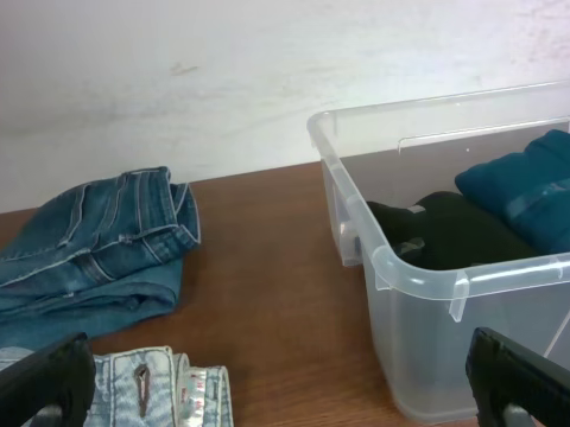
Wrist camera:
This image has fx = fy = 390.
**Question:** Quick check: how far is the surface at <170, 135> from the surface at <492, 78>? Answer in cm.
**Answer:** around 52.6 cm

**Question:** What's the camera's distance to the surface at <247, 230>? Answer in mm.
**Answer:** around 480 mm

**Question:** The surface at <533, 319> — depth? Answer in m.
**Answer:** around 0.199 m

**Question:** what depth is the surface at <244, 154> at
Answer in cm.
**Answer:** around 62.3 cm

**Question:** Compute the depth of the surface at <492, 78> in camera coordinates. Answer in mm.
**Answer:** around 628 mm

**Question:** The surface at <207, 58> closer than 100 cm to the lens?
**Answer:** yep

